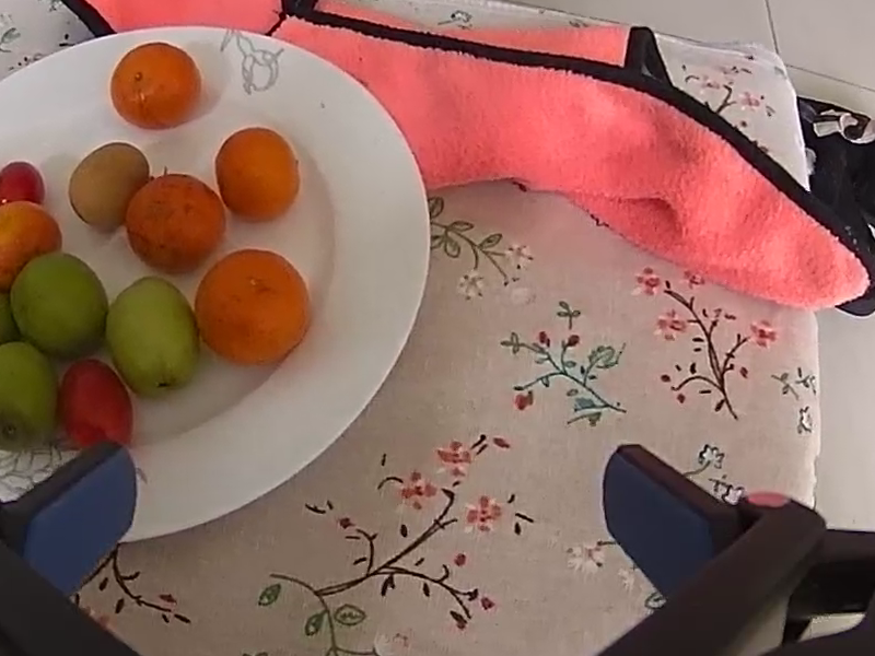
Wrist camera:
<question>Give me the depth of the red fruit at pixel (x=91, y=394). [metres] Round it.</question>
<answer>Its depth is about 0.22m.</answer>
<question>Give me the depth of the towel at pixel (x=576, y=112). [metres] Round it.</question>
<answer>Its depth is about 0.26m.</answer>
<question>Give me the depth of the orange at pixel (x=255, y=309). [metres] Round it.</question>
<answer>Its depth is about 0.23m.</answer>
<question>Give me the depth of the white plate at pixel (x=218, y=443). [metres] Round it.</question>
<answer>Its depth is about 0.22m.</answer>
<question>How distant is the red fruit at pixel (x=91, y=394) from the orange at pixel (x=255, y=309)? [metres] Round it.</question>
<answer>Straight line: 0.05m.</answer>
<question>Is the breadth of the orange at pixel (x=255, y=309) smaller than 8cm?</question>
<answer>yes</answer>
